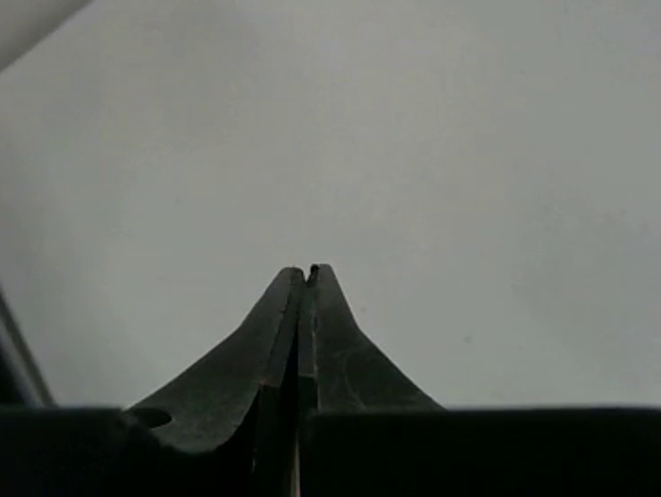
3D distance between point (535,208) and point (156,121)	332 mm.
Euclidean distance point (381,188) to point (531,167)	107 mm.
foreground pick, point (298,309) vs point (353,49)	Point (298,309).
